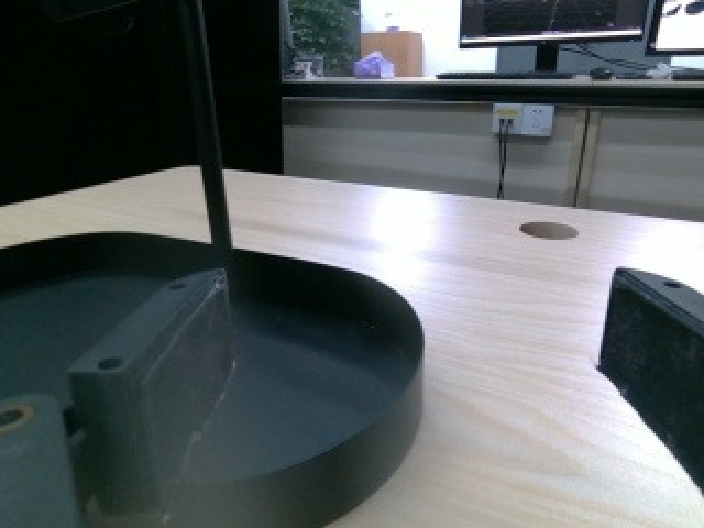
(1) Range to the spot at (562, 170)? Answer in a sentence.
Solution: The estimated depth of the spot at (562, 170) from the camera is 1.31 m.
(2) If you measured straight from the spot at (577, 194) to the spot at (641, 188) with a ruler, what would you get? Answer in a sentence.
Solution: The real-world distance between the spot at (577, 194) and the spot at (641, 188) is approximately 0.16 m.
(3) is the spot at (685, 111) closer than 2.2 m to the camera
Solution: yes
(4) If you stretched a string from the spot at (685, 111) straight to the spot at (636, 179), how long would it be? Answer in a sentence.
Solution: The spot at (685, 111) and the spot at (636, 179) are 0.19 m apart.
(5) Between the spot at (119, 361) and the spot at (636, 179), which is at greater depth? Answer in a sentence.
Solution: Of the spot at (119, 361) and the spot at (636, 179), the camera is farther from the spot at (636, 179).
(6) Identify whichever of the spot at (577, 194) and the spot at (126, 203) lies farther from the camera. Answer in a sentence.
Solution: Of the spot at (577, 194) and the spot at (126, 203), the one sitting further away is the spot at (577, 194).
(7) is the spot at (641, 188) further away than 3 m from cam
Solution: no
